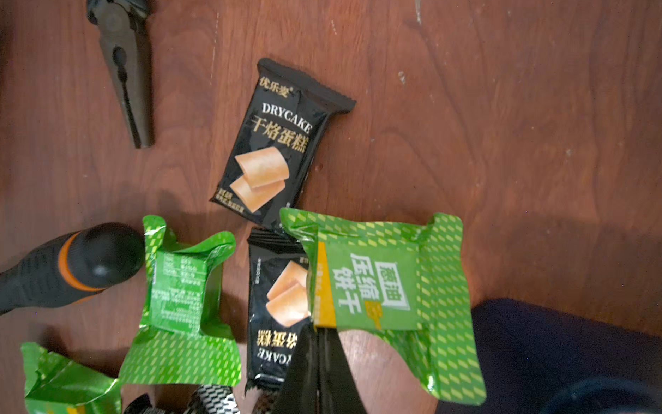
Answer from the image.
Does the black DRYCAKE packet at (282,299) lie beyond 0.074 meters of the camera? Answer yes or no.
yes

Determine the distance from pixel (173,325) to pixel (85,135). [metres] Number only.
0.119

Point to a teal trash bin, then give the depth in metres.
teal trash bin not found

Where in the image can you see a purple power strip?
purple power strip not found

